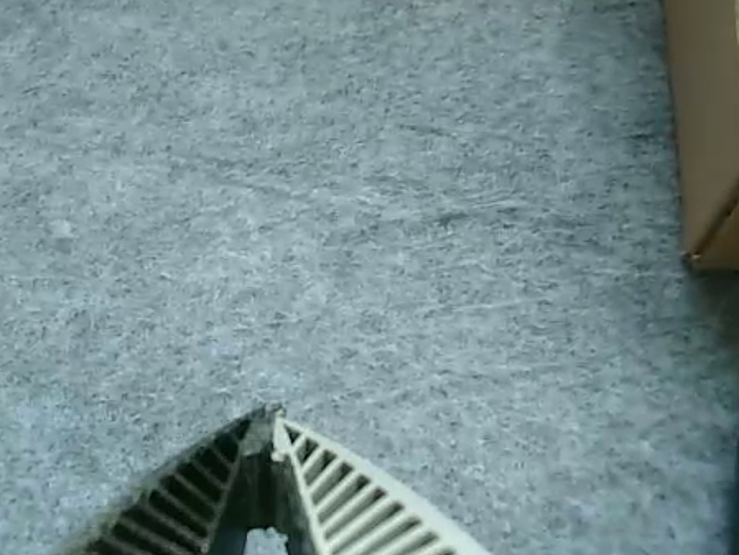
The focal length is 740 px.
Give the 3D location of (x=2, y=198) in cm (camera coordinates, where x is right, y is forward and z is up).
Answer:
(-11.7, 23.1, 2.5)

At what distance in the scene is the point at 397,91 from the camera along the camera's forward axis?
230mm

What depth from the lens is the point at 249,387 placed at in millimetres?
190

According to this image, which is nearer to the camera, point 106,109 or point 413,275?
point 413,275

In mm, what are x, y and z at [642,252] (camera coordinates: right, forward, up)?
(69, 195, 6)

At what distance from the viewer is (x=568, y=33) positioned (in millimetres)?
232

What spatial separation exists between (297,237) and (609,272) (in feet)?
0.273

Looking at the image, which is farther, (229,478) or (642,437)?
(642,437)

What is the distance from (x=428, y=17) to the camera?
243mm

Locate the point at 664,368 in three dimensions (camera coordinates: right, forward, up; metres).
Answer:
(0.069, 0.180, -0.021)

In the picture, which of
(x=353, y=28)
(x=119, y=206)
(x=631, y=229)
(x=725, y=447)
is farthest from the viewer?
(x=353, y=28)

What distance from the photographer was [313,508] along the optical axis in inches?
4.08

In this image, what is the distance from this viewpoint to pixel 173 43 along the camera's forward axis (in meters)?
0.252

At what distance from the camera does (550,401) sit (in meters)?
0.179

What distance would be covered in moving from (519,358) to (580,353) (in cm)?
1.4

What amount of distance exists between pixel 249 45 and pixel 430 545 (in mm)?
194

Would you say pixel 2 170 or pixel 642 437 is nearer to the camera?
pixel 642 437

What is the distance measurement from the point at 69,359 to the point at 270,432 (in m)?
0.103

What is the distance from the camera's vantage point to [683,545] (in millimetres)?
161

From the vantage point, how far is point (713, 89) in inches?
6.98

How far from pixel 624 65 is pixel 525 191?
0.051 meters

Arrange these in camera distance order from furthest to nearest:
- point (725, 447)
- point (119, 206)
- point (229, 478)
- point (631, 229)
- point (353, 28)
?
point (353, 28) → point (119, 206) → point (631, 229) → point (725, 447) → point (229, 478)

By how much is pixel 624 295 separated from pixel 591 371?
22 millimetres
